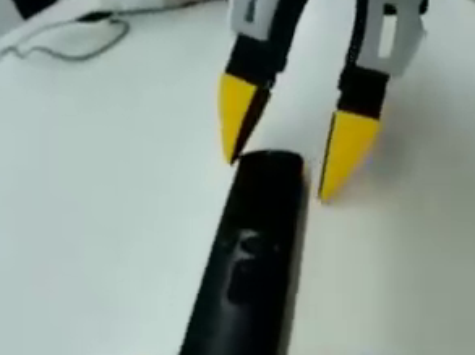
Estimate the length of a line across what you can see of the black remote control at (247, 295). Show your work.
True size ≈ 3.9 cm
Edges: (201, 284), (286, 305)
Size in the image = √((286 − 201)² + (305 − 284)²) = 88 px
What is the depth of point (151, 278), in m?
0.174
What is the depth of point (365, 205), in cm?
18.3
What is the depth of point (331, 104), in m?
0.254
